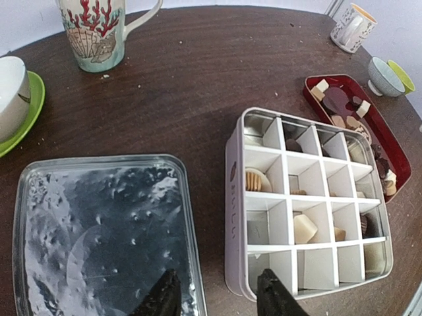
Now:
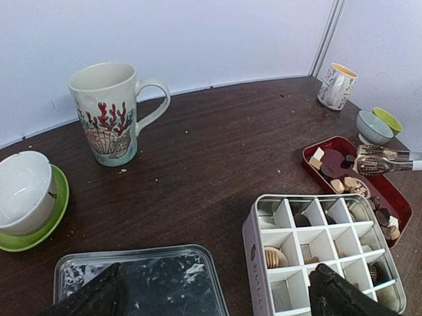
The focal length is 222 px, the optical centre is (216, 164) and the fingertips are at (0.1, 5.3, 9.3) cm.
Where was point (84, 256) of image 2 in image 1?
[50, 163]
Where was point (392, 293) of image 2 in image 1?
[379, 252]
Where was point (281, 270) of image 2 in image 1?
[263, 195]
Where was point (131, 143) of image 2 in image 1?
[116, 46]
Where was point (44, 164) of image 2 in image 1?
[18, 68]
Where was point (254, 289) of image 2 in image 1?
[229, 214]
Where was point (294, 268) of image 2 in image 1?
[278, 196]
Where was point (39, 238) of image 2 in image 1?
[6, 148]
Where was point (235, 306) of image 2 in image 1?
[205, 232]
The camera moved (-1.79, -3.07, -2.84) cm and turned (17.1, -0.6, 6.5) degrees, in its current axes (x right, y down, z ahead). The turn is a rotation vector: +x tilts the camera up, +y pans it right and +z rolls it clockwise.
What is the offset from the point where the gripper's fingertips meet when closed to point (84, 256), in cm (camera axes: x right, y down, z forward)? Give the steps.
Match in image 1: (50, 163)
Lens distortion: too large to triangulate
Estimated depth ≈ 21.0 cm
Right of the camera ≈ -15.3 cm
Down from the camera ≈ 10.6 cm
From the fingertips = (right, down, depth) − fingertips = (-15.3, 10.6, 21.0) − (0.1, 5.3, 9.3) = (-15.4, 5.3, 11.7) cm
Between the fingers? no
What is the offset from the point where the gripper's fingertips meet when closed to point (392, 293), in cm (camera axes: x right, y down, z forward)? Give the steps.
Match in image 1: (379, 252)
Lens distortion: too large to triangulate
Estimated depth ≈ 18.7 cm
Right of the camera ≈ 22.3 cm
Down from the camera ≈ 16.3 cm
From the fingertips = (right, down, depth) − fingertips = (22.3, 16.3, 18.7) − (0.1, 5.3, 9.3) = (22.2, 11.0, 9.4) cm
Between the fingers? no
